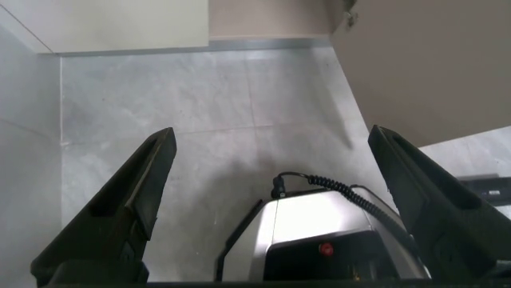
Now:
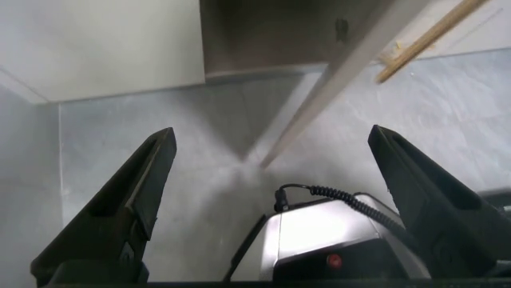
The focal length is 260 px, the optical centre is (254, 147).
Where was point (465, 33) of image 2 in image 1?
hidden
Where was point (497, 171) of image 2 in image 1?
[487, 158]
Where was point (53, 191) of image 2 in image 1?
[52, 142]
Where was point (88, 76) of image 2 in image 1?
[92, 25]
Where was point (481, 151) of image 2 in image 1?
[474, 137]
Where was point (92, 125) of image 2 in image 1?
[93, 81]
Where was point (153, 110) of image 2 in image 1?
[155, 72]
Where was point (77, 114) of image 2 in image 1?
[79, 69]
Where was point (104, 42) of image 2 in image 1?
out of view
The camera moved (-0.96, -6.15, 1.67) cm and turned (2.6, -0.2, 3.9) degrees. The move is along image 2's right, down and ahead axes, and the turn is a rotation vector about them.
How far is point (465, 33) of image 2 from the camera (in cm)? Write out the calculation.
In image 1: hidden, so can't triangulate
Depth ≈ 75.3 cm
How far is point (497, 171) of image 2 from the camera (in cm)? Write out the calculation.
In image 1: (487, 158)
Lens distortion: too large to triangulate
Depth ≈ 89.8 cm
